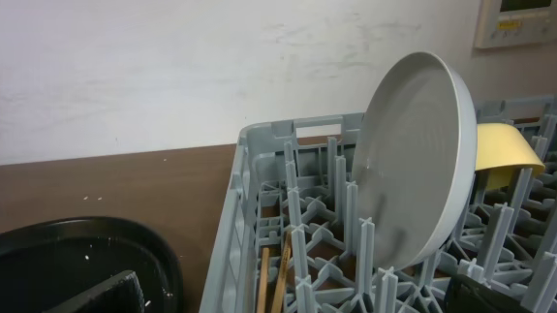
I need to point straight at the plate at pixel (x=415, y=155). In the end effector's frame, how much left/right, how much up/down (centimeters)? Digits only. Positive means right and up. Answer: 11.0, -2.9
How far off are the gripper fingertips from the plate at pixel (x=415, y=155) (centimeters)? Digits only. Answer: 21.8
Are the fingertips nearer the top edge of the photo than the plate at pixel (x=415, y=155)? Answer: no
